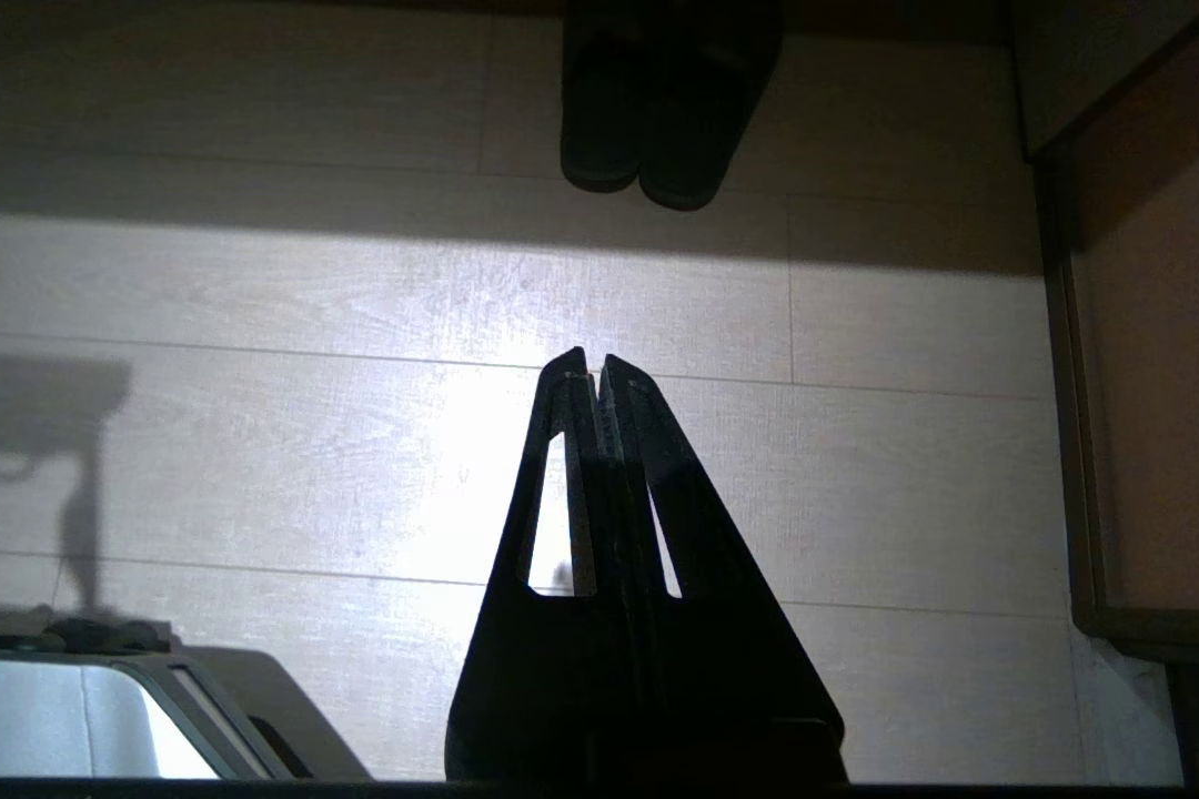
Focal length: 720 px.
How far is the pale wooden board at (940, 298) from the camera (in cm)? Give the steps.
True size ≈ 24.2 cm
Endpoints: (792, 289), (1044, 305)
Apparent size = √((1044 − 792)² + (305 − 289)²) = 253 px
Depth = focal length × true size / apparent size = 720 × 24.2 / 253 = 68.9 cm
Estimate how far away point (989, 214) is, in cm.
69.6
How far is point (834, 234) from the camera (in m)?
0.690
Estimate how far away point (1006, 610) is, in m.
0.610
